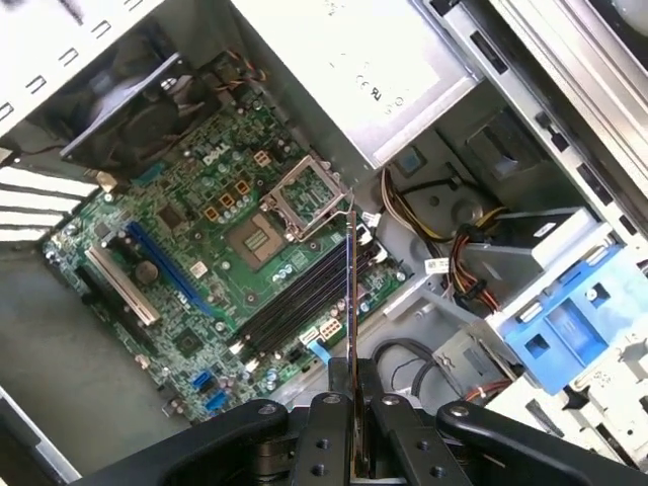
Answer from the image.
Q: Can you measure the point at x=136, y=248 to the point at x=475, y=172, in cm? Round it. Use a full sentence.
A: Measured point to point, the point at x=136, y=248 and the point at x=475, y=172 are 32cm apart.
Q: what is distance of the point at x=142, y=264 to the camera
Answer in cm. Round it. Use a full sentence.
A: Measured from the camera, the point at x=142, y=264 is 36cm away.
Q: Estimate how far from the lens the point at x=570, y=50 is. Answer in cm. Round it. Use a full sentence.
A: The point at x=570, y=50 has a depth from the camera of 20cm.
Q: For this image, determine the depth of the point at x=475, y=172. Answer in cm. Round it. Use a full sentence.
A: The depth at the point at x=475, y=172 is 37cm.
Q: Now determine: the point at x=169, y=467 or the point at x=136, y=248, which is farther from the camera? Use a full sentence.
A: Of the point at x=169, y=467 and the point at x=136, y=248, the one with the larger depth is the point at x=136, y=248.
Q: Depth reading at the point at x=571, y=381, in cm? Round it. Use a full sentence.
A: The depth of the point at x=571, y=381 is 23cm.
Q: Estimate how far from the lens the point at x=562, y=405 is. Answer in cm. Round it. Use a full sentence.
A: The photo places the point at x=562, y=405 at a depth of 23cm.
